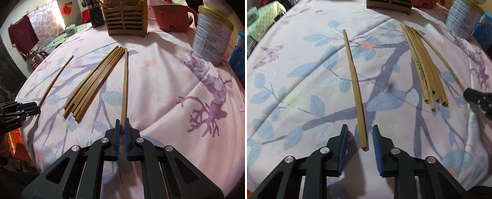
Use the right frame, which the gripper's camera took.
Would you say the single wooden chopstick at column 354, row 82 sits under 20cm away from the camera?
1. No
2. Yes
2

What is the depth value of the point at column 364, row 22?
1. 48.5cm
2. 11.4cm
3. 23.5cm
3

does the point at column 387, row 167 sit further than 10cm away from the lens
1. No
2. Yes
1

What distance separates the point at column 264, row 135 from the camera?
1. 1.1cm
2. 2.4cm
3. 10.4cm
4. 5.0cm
3

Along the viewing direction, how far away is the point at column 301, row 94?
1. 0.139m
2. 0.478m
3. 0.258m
1

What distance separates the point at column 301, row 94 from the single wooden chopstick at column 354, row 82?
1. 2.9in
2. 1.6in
1

